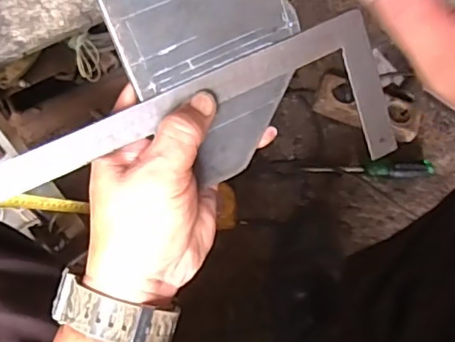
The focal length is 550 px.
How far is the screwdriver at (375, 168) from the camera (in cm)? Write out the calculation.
Edge pixels: (301, 171), (434, 168)
Real span across the view ≈ 20.7 cm
Span in pixels = √((434 - 301)² + (171 - 168)²) = 133 px
Distance = focal length × real span / span in pixels = 550 × 20.7 / 133 = 85.6 cm
